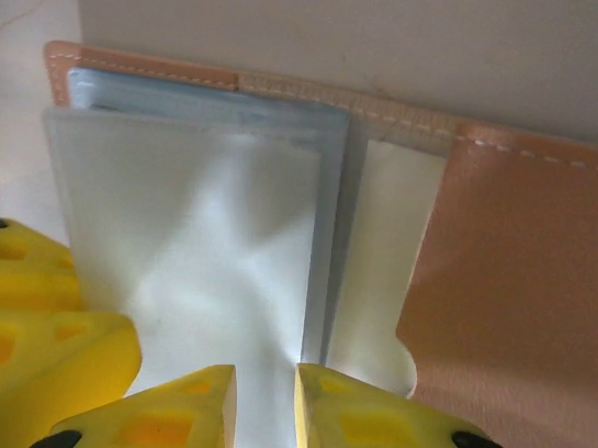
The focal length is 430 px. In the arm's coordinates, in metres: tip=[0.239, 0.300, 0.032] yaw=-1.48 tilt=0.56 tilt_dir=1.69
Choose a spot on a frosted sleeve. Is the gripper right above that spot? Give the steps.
Frosted sleeve: pixel (196, 254)
Where the gripper would land: (282, 366)
Error right in the image: about -0.018 m
Error up in the image: about 0.027 m
Image right, in the arm's axes = (cos(yaw), sin(yaw)) = (cos(-1.48), sin(-1.48)) = (0.091, -0.996)
Image up, in the arm's axes = (-sin(yaw), cos(yaw)) = (0.996, 0.091)
Move = error right * image right + error up * image up = -0.018 * (0.091, -0.996) + 0.027 * (0.996, 0.091) = (0.025, 0.020) m
New position = tip + move = (0.239, 0.300) + (0.025, 0.020) = (0.264, 0.320) m
Distance to move = sqrt(0.025^2 + 0.020^2) = 0.032 m
Lined up (within 0.02 m)? 0.032 >= 0.02, so no
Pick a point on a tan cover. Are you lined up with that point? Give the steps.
Tan cover: pixel (515, 298)
Where the gripper would land: (282, 366)
Error right in the image: about 0.040 m
Error up in the image: about 0.031 m
Image right, in the arm's axes = (cos(yaw), sin(yaw)) = (cos(-1.48), sin(-1.48)) = (0.091, -0.996)
Image up, in the arm's axes = (-sin(yaw), cos(yaw)) = (0.996, 0.091)
Move = error right * image right + error up * image up = 0.040 * (0.091, -0.996) + 0.031 * (0.996, 0.091) = (0.035, -0.037) m
New position = tip + move = (0.239, 0.300) + (0.035, -0.037) = (0.274, 0.263) m
Distance to move = sqrt(0.035^2 + (-0.037)^2) = 0.051 m
Lined up (within 0.02 m)? 0.051 >= 0.02, so no
